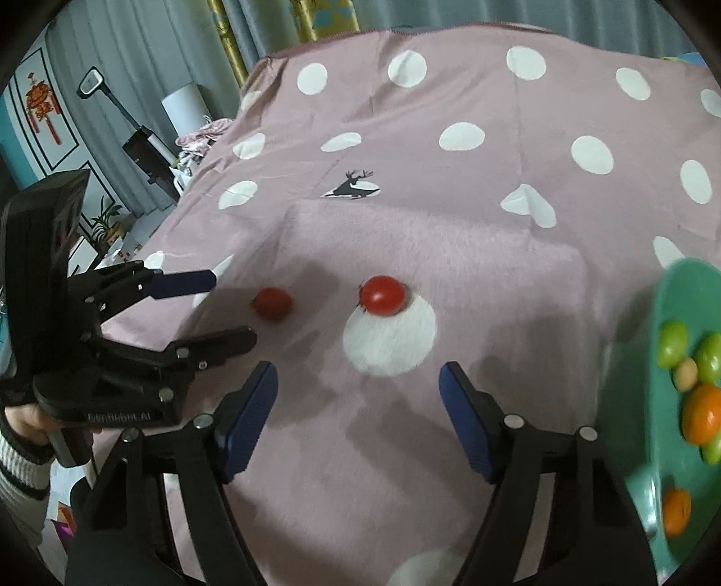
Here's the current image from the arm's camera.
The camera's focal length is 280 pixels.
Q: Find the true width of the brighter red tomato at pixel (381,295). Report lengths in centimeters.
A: 3.4 cm
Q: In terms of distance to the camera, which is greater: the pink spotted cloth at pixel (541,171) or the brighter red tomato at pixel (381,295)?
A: the pink spotted cloth
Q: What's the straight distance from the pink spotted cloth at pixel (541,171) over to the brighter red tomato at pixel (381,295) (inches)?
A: 10.6 in
